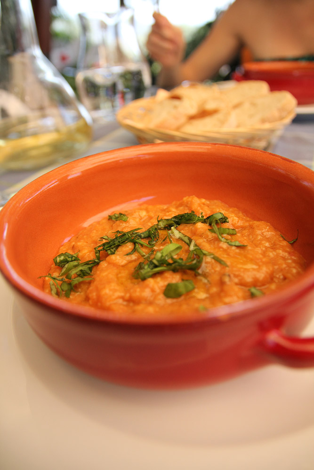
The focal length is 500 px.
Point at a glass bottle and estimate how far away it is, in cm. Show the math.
Pixel: (110, 64)
Edge pixels: (109, 120), (110, 14)
Span in the image = sqrt((110 - 109)^2 + (120 - 14)^2) = 106 px
Actual span ≈ 16.2 cm
Distance from the camera = focal length * actual span / span in the image = 500 * 16.2 / 106 = 76.4 cm
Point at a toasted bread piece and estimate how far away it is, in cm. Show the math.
Pixel: (265, 109)
Edge pixels: (236, 118), (295, 99)
Span in the image = sqrt((295 - 236)^2 + (118 - 99)^2) = 62 px
Actual span ≈ 8.0 cm
Distance from the camera = focal length * actual span / span in the image = 500 * 8.0 / 62 = 64.5 cm
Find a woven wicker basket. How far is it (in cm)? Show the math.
Pixel: (217, 135)
Edge pixels: (117, 121), (278, 137)
Span in the image = sqrt((278 - 117)^2 + (137 - 121)^2) = 162 px
Actual span ≈ 18.9 cm
Distance from the camera = focal length * actual span / span in the image = 500 * 18.9 / 162 = 58.3 cm
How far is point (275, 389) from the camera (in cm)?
35.1
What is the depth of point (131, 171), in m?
0.500
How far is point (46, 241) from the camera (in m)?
0.451
